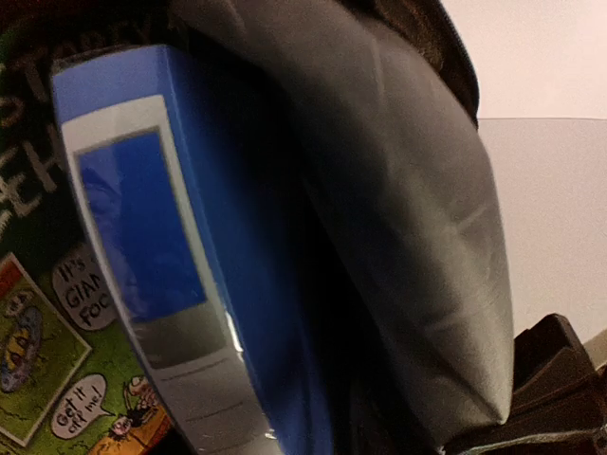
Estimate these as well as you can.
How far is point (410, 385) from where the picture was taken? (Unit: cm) ~6.7 cm
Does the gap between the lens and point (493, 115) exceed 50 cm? yes
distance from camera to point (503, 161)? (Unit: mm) ~598 mm
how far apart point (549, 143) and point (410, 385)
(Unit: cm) ~75.2 cm
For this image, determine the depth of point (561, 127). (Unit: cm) ~53.4 cm
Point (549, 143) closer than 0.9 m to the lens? yes
